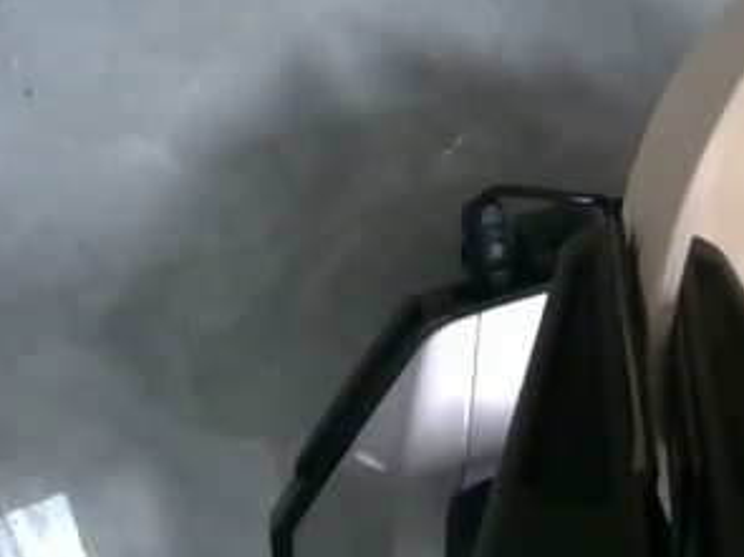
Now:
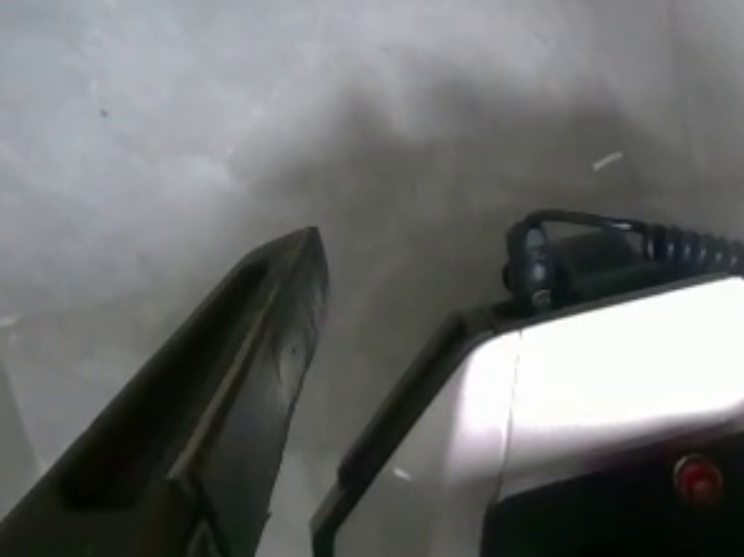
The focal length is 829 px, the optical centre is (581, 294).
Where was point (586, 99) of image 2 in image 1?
[543, 64]
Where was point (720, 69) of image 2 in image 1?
[681, 29]
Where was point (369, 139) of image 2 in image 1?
[317, 112]
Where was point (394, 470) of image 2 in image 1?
[360, 458]
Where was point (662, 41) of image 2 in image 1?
[620, 1]
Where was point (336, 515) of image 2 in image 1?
[295, 509]
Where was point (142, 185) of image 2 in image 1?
[75, 167]
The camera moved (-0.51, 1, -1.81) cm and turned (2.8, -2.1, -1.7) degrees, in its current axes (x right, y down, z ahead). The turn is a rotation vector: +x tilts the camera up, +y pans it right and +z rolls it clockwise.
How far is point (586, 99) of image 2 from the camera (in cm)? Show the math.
In image 1: (543, 64)
Lens distortion: small
With the camera's turn undone = (543, 64) rotated by (-2.8, 2.1, 1.7) degrees = (580, 107)
Parallax in y = 107 - 99 = 8 px, too small to triangulate
Depth ~ 66.3 cm
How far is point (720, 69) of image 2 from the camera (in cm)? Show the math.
In image 1: (681, 29)
Lens distortion: small
With the camera's turn undone = (681, 29) rotated by (-2.8, 2.1, 1.7) degrees = (718, 75)
Parallax in y = 75 - 69 = 6 px, too small to triangulate
Depth ~ 68.7 cm
